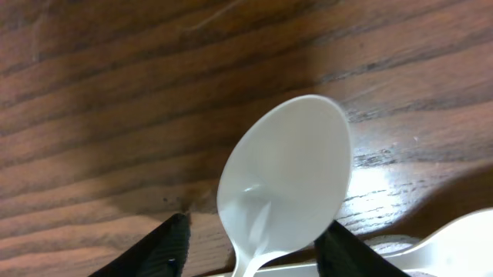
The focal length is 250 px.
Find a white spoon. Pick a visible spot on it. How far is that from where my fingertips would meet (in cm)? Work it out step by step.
Where the fingertips would meet: at (245, 227), depth ≈ 9.5 cm
White spoon: at (285, 178), depth ≈ 8.3 cm
Forward = object depth - fingertip depth = 8.3 - 9.5 = -1.2 cm
Right of the fingertips ≈ 1.3 cm
Down from the fingertips ≈ -2.1 cm
Distance = √(forward² + right² + down²) = √((-1.2)² + 1.3² + (-2.1)²) = 2.7 cm
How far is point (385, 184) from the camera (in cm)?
8.5
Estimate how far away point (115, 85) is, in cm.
7.7
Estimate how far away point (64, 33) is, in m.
0.072
